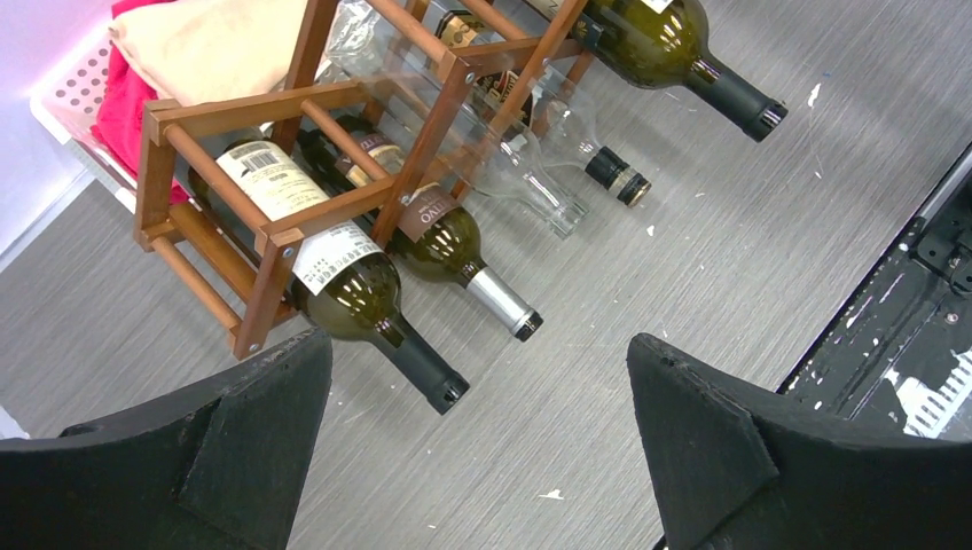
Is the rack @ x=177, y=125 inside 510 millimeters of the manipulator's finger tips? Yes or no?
Yes
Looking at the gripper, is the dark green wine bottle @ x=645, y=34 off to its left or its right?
Right
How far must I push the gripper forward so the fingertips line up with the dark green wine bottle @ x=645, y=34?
290 millimeters
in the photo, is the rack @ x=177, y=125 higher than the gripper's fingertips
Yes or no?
Yes
